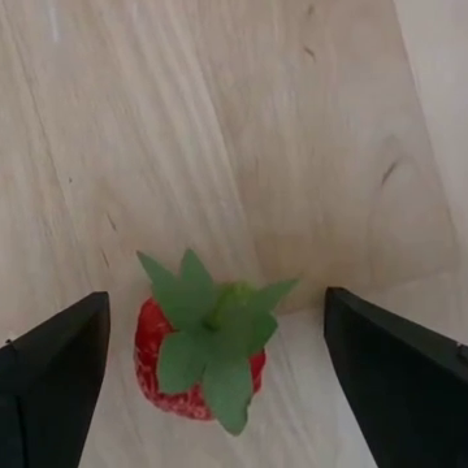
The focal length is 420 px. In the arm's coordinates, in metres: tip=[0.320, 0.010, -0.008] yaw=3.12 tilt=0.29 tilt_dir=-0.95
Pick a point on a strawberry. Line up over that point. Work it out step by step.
Strawberry: pixel (206, 329)
Spot straight below the gripper: (215, 307)
Offset right in the image ≈ -0.001 m
Offset up in the image ≈ -0.001 m
Image right, in the arm's axes = (cos(yaw), sin(yaw)) = (cos(3.12), sin(3.12)) = (-1.000, 0.022)
Image up, in the arm's axes = (-sin(yaw), cos(yaw)) = (-0.022, -1.000)
Move = offset right × image right + offset up × image up = -0.001 × (-1.000, 0.022) + (-0.001) × (-0.022, -1.000) = (0.001, 0.001) m
Target = tip + move = (0.320, 0.010) + (0.001, 0.001) = (0.321, 0.011) m
Length of the move = √(0.001² + 0.001²) = 0.001 m
Lined up to begin with (within 0.02 m)? 0.001 < 0.02, so yes
